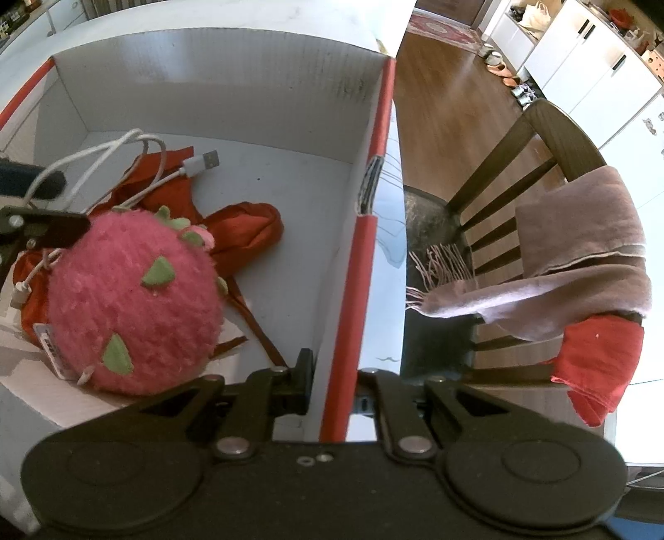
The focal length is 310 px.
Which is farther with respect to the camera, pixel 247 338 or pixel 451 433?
pixel 247 338

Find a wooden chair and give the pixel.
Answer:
(518, 174)

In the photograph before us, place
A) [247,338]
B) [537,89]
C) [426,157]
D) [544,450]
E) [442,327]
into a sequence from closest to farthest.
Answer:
[544,450] → [247,338] → [442,327] → [426,157] → [537,89]

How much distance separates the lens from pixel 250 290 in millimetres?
207

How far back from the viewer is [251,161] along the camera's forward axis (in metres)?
0.236

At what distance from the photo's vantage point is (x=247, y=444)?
0.057 meters

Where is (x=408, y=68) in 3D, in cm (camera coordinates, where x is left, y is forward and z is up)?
(-48.1, 150.7, 133.0)

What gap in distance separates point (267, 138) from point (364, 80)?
0.100 metres

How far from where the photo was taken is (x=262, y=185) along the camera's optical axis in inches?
9.05

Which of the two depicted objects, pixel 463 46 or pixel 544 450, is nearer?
pixel 544 450

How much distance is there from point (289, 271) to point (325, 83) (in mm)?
135

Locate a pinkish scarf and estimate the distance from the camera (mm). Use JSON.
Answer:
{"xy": [580, 266], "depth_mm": 340}

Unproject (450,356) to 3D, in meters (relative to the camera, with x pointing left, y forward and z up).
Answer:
(-0.227, 0.541, -0.129)

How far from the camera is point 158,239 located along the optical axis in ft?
0.437

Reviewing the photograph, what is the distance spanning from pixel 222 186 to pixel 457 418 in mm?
227

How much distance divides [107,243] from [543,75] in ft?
8.347

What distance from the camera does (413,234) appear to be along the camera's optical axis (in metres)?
0.624

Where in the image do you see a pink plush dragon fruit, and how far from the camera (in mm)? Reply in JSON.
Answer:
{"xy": [133, 298], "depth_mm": 118}

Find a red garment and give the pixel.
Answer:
[597, 365]

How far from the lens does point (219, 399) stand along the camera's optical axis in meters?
0.080

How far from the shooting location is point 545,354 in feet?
3.228
